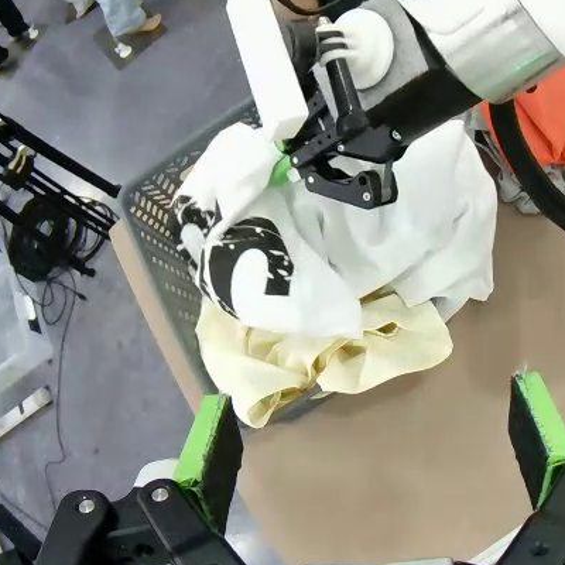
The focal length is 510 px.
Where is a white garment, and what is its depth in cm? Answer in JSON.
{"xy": [288, 257], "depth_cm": 36.1}
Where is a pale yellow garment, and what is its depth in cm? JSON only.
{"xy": [263, 367], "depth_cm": 41.5}
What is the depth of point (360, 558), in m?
0.47
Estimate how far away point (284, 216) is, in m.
0.38
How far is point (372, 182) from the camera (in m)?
0.31
